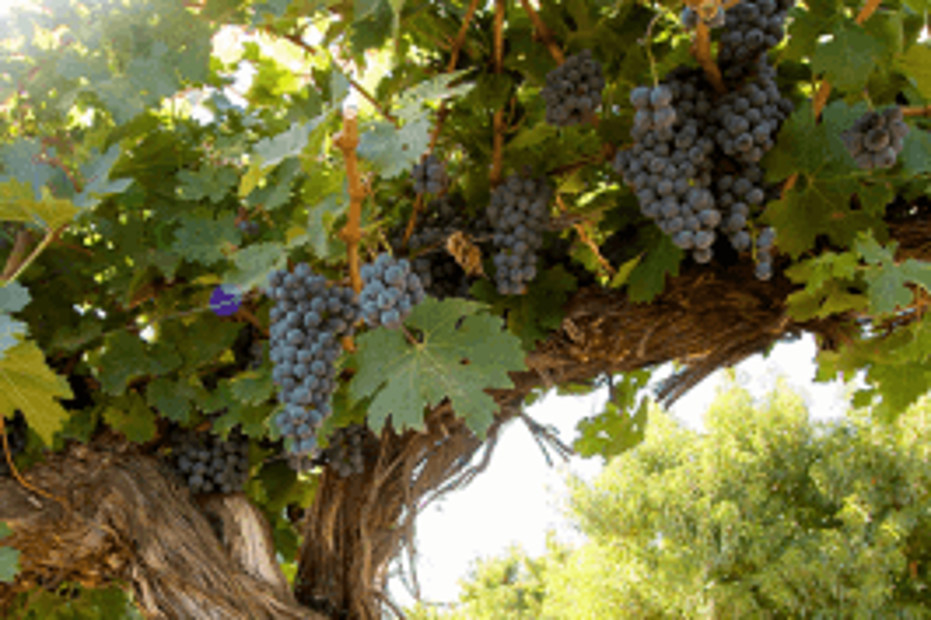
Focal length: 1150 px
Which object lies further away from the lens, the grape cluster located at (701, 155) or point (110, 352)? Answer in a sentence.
In this photo, of the grape cluster located at (701, 155) and point (110, 352), the more distant one is point (110, 352).

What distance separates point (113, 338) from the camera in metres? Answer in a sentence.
The distance from the camera to point (113, 338) is 0.941m.

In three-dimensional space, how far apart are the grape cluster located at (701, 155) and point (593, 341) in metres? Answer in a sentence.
Going straight from the grape cluster located at (701, 155) to point (593, 341) covers 0.232m.

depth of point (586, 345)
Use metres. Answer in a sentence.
From where the picture was taken, point (586, 345) is about 0.984m away.

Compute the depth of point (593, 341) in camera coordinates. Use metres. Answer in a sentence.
From where the picture was taken, point (593, 341) is about 0.980m away.

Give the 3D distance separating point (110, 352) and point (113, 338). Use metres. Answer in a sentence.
The distance of point (110, 352) from point (113, 338) is about 0.014m.

